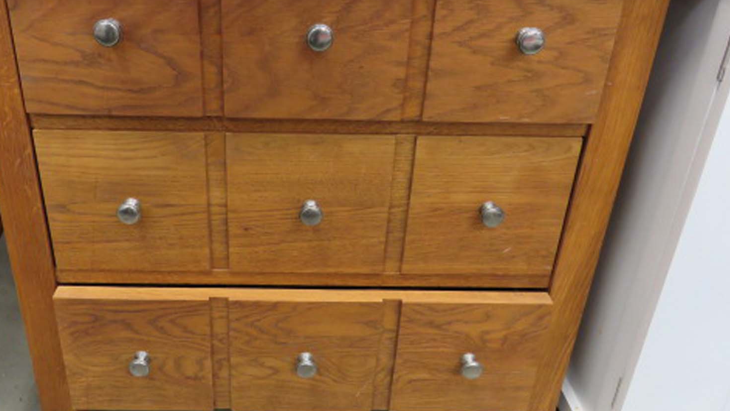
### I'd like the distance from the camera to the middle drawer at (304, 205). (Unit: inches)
The middle drawer at (304, 205) sits about 37 in away.

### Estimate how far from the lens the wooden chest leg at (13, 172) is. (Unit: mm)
923 mm, roughly.

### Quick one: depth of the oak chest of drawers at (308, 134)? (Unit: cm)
Somewhere near 91 cm.

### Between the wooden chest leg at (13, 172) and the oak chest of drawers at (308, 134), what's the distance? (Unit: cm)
My estimate is 37 cm.

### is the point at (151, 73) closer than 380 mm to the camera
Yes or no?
No

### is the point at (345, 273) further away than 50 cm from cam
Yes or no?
Yes

